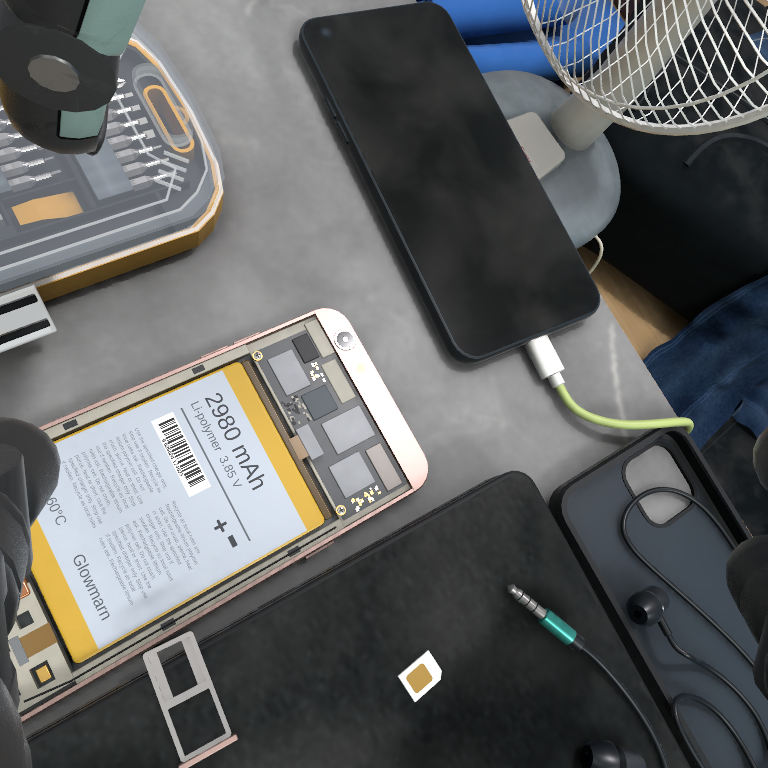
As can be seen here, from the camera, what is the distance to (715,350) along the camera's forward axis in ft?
3.363

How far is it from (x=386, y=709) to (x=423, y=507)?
68 millimetres

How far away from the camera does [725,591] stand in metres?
0.257

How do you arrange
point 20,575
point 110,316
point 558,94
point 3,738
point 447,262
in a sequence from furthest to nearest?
point 558,94
point 447,262
point 110,316
point 20,575
point 3,738

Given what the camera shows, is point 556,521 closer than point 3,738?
No

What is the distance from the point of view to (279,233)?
24.9cm

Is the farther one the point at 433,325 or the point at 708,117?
the point at 708,117

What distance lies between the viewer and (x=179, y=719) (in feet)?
0.573

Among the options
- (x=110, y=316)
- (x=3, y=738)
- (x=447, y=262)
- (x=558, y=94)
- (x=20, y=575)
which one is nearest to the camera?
(x=3, y=738)

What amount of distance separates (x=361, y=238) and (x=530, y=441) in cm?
10.5

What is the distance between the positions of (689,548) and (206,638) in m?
0.187

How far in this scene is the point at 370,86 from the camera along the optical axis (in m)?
0.272

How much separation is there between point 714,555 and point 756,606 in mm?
135

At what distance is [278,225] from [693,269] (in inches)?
34.61

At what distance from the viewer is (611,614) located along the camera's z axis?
0.766 ft

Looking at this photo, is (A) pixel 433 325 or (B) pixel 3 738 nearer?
(B) pixel 3 738

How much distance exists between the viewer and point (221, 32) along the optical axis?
26.9 centimetres

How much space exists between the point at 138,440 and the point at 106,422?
0.45 inches

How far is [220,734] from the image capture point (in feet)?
0.578

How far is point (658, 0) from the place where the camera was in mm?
632

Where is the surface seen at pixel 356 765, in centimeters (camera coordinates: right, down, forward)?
(-0.8, 10.9, 18.3)

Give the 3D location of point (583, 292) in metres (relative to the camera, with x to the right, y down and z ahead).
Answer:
(0.084, -0.038, 0.271)

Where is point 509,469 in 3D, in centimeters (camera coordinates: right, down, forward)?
(4.8, 3.3, 24.7)
